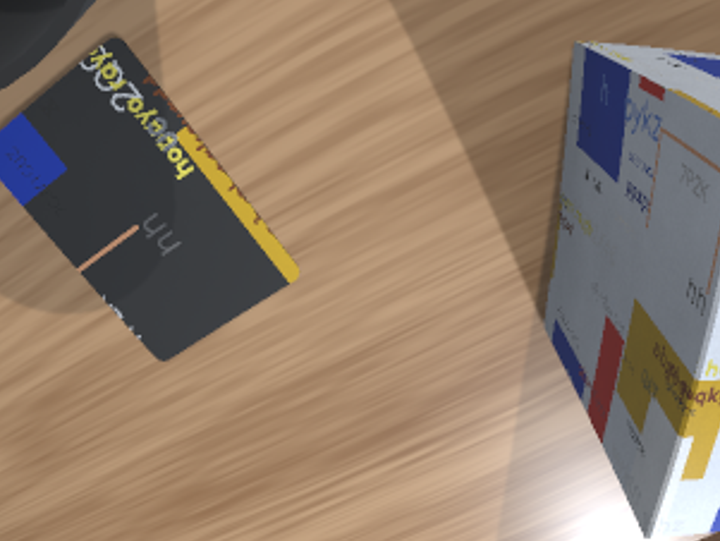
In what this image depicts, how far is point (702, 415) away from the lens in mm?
135

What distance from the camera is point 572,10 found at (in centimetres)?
19.3

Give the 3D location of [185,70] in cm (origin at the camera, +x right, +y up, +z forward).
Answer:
(-4.5, 5.3, 19.5)

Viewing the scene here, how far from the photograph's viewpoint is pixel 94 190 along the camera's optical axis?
8.12 inches

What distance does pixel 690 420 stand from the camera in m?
0.14

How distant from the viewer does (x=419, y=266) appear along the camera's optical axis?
0.22 meters

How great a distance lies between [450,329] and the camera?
0.23m

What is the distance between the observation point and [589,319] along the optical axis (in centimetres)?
19.1

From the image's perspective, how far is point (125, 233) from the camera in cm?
21.2
